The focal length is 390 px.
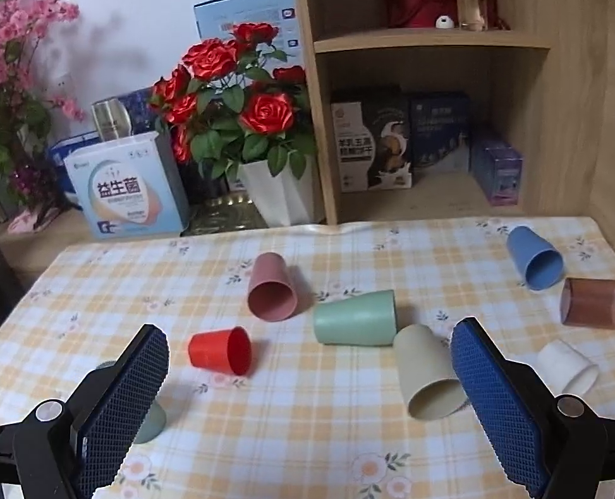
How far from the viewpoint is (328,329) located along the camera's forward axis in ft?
1.616

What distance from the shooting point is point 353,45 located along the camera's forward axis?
0.548 meters

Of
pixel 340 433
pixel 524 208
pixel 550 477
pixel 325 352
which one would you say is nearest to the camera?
pixel 550 477

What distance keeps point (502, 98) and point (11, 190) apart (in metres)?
1.449

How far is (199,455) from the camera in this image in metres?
0.398

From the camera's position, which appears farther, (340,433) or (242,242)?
(242,242)

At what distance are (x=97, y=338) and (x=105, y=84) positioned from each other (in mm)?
798

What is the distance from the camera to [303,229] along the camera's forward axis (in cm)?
76.1

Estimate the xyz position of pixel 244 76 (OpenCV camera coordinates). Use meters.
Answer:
(-0.098, -0.265, 0.555)

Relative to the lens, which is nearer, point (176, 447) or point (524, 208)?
point (176, 447)

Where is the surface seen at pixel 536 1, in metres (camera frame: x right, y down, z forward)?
(0.407, -0.430, 0.498)

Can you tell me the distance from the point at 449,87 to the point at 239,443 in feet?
2.934

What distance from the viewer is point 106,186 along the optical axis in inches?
32.92

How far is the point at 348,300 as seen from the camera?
19.77 inches

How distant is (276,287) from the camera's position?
610mm

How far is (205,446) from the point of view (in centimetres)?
40.7

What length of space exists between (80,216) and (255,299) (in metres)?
0.822

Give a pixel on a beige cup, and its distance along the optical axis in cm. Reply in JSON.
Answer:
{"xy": [428, 379], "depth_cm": 37.0}
